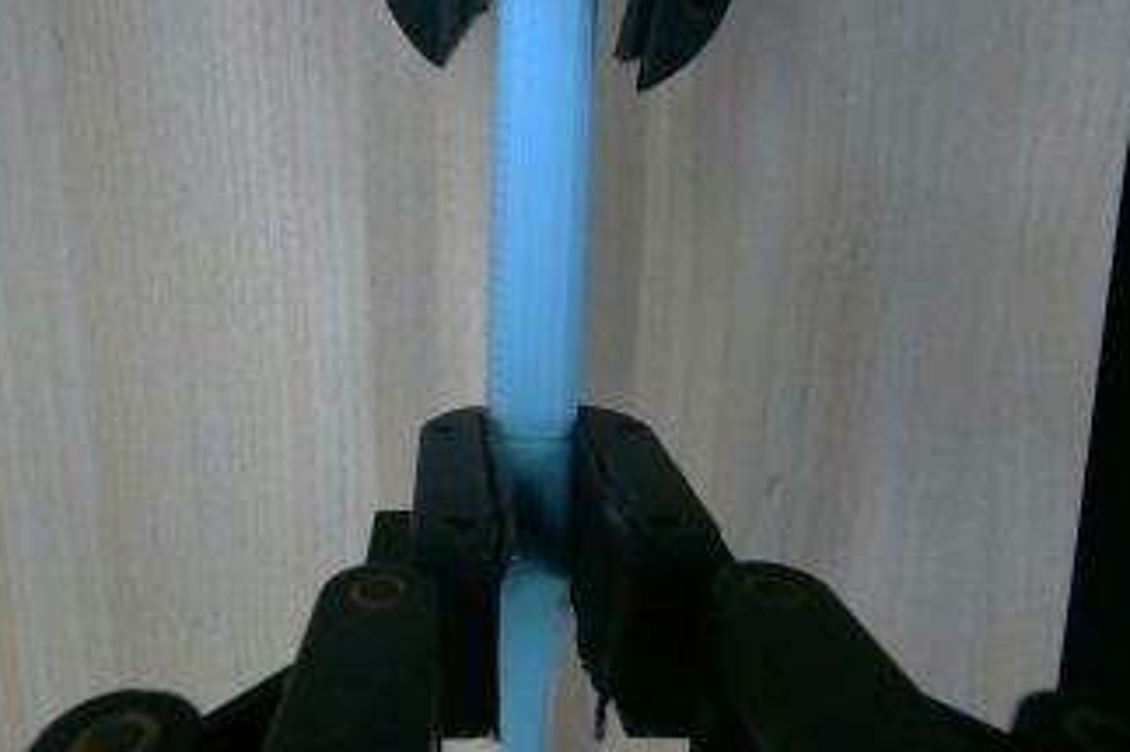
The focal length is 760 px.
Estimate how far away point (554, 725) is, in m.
0.159
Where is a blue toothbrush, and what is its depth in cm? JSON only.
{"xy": [537, 243], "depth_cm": 8.7}
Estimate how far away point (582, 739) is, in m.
0.159
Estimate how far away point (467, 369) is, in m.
0.146
